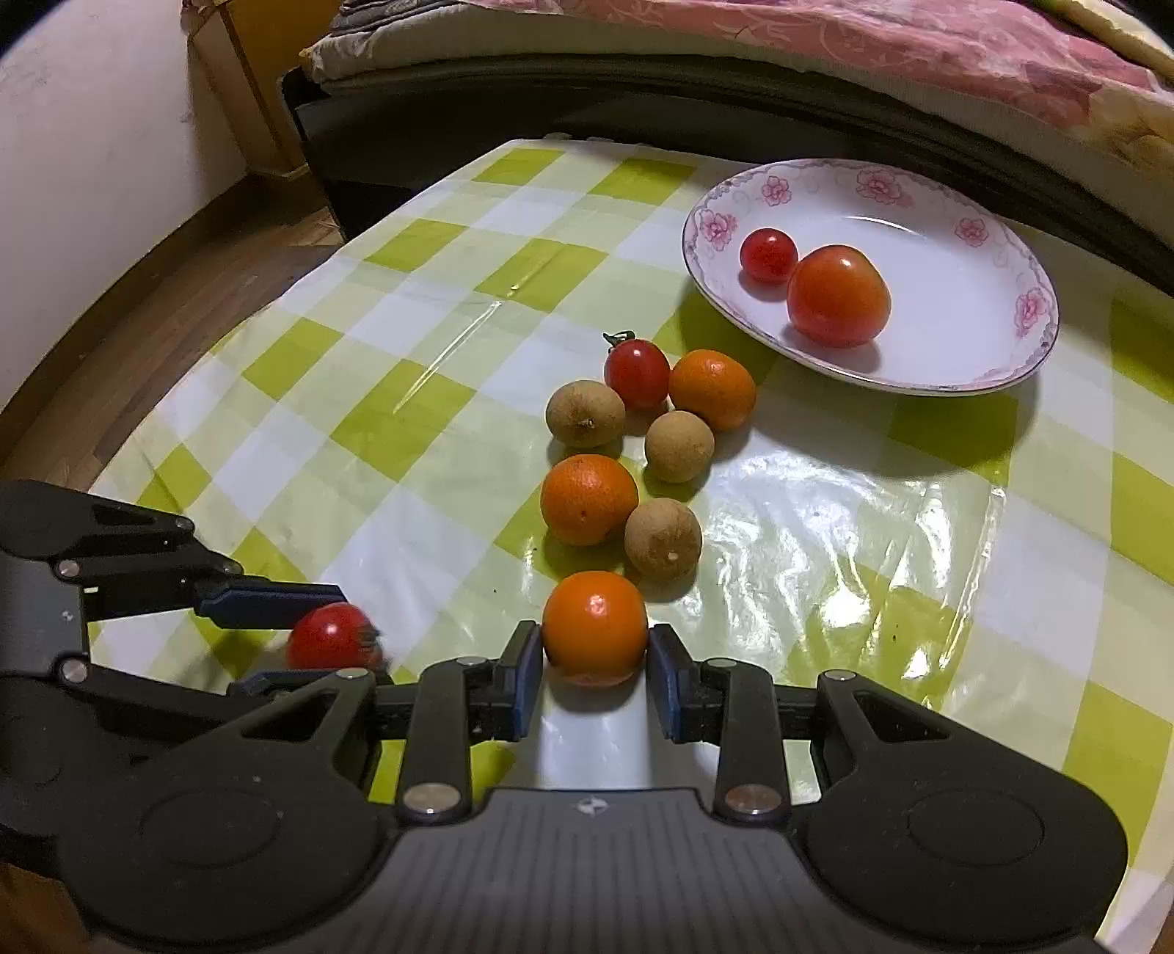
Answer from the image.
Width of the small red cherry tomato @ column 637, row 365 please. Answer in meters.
0.025
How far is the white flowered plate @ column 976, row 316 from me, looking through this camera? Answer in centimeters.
19.5
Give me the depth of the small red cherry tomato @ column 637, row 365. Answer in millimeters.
197
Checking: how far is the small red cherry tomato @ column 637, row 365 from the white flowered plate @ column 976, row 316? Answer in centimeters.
16.4
